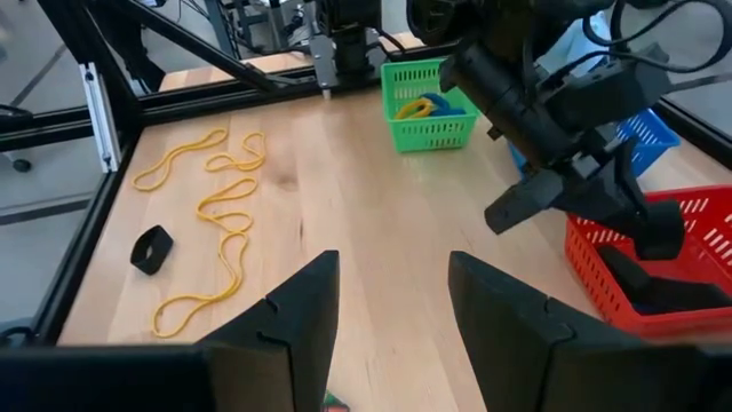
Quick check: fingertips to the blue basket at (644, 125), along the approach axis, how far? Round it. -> Roughly 32 cm
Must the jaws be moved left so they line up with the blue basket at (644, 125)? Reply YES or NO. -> NO
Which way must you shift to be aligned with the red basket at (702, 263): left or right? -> Right
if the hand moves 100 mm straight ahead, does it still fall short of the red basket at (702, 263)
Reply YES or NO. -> YES
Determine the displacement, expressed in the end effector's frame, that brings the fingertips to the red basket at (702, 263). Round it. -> Right 29 cm, down 11 cm, forward 20 cm
